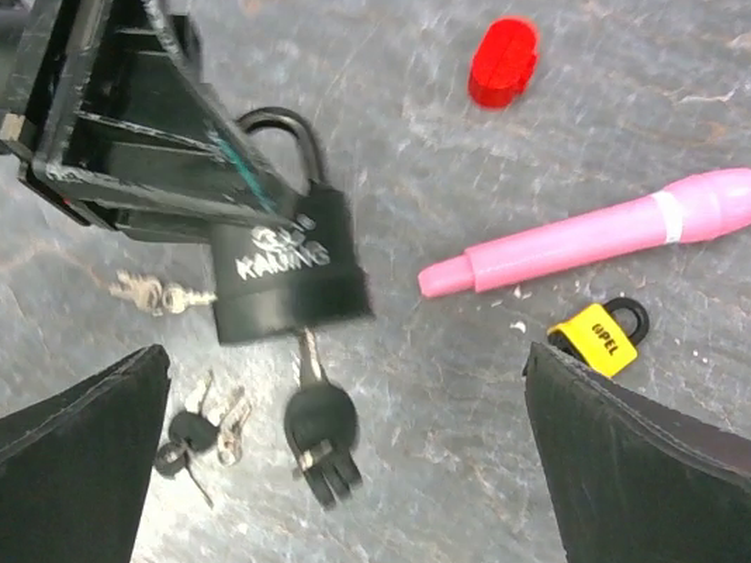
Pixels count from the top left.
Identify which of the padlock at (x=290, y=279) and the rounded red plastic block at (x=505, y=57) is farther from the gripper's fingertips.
the rounded red plastic block
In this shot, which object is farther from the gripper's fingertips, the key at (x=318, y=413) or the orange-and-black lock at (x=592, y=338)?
the orange-and-black lock
